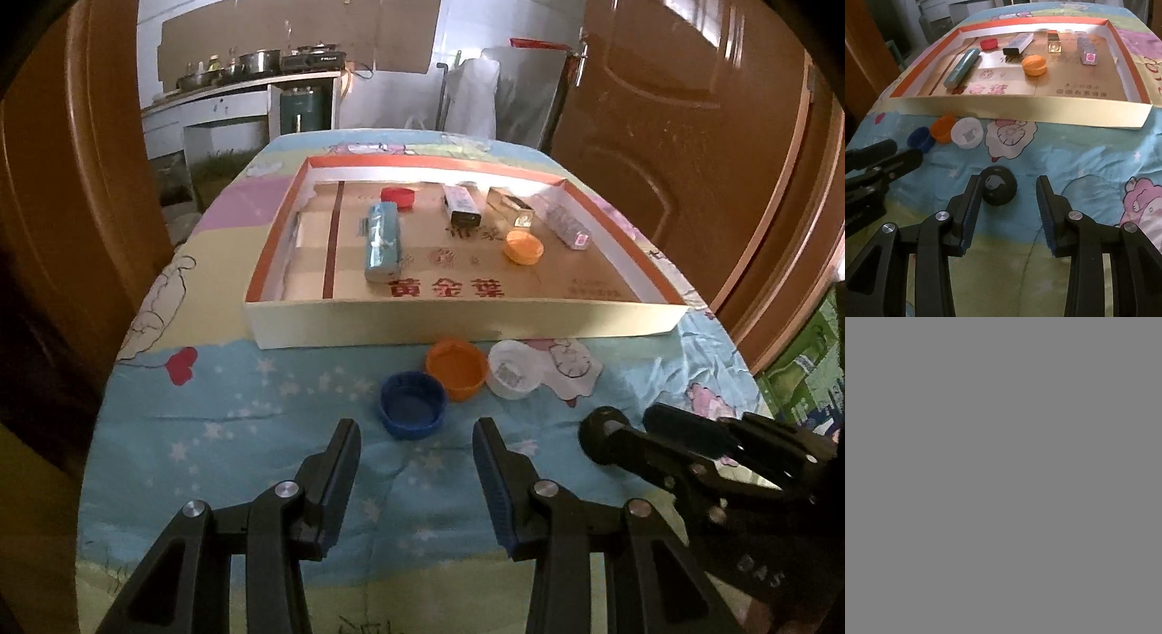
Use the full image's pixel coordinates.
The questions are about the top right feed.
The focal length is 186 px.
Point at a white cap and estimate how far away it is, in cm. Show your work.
Position in the image: (967, 133)
Edges: (967, 116), (967, 149)
Span in pixels = 149 − 116 = 33 px
True span ≈ 3.1 cm
Depth = focal length × true span ÷ span in pixels = 186 × 3.1 ÷ 33 = 17.5 cm
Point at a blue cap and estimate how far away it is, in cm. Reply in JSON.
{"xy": [920, 138], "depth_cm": 18.2}
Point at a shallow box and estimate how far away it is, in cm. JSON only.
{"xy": [1023, 110], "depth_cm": 16.5}
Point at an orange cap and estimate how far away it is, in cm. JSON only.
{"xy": [942, 128], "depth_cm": 18.1}
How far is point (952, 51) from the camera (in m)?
0.318
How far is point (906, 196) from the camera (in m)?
0.148
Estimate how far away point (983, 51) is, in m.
0.283
